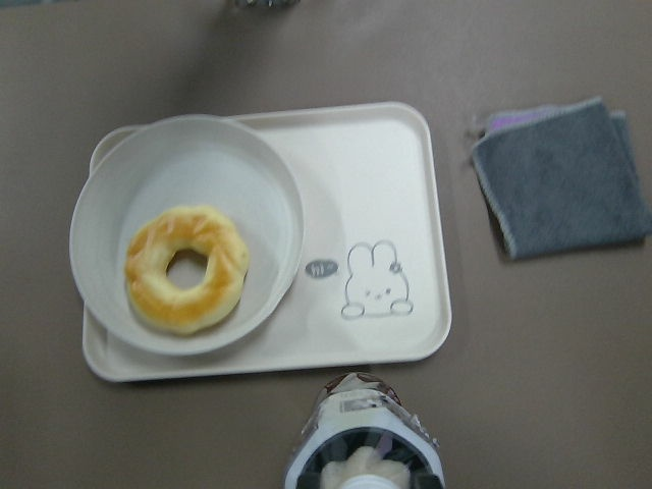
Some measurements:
How far from the camera would you say pixel 175,475 is? (Unit: centimeters)

38.0 centimeters

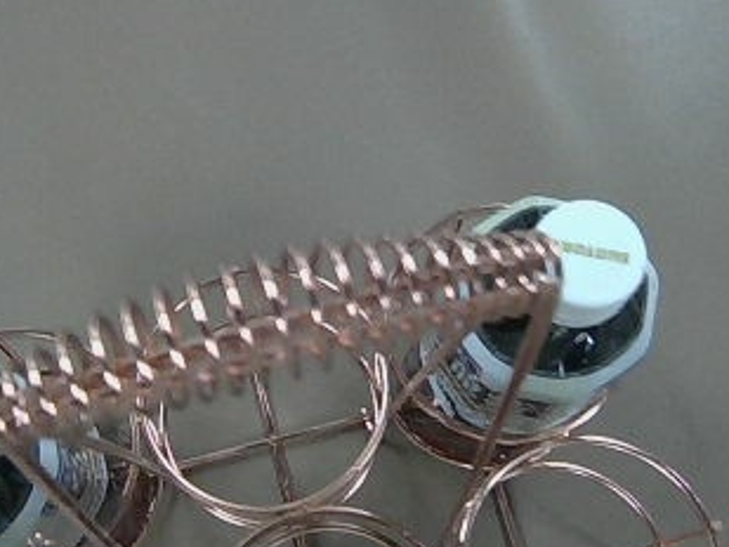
How far from the camera would you say pixel 704,3 is? (Unit: centimeters)

55.9 centimeters

